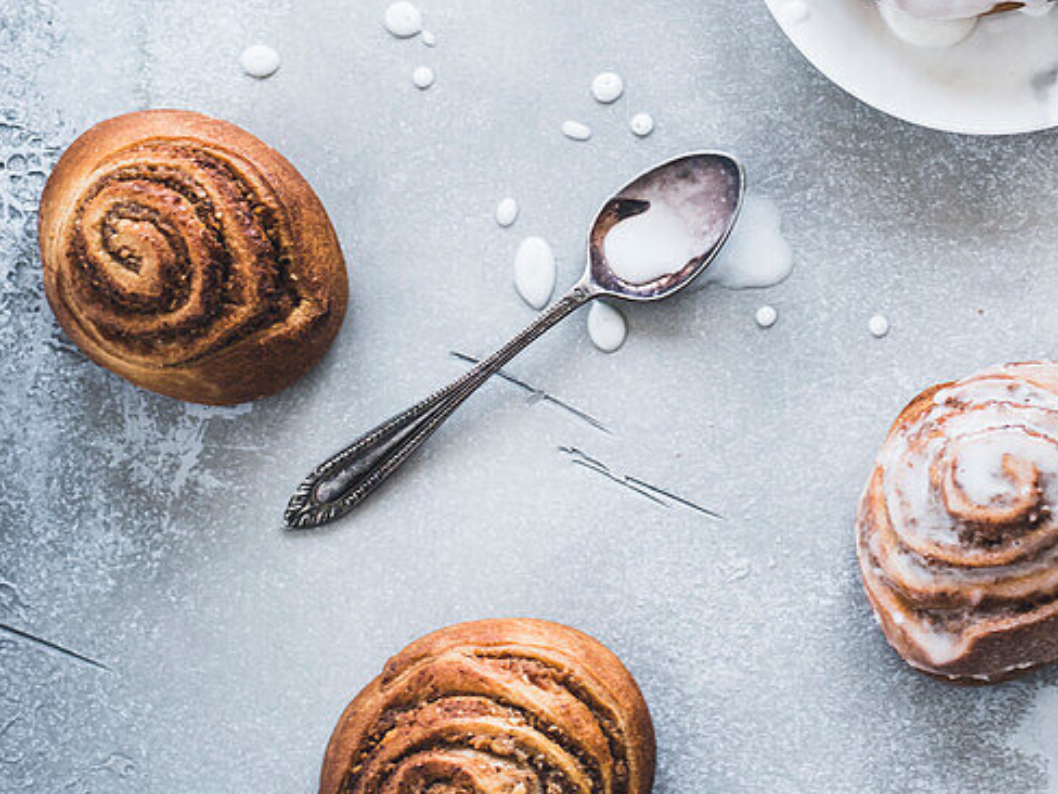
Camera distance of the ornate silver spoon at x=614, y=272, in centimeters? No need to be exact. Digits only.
53
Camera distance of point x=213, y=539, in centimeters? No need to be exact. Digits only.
54
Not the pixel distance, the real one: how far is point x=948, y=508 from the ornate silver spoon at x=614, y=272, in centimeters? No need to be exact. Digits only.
10
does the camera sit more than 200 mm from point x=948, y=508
Yes
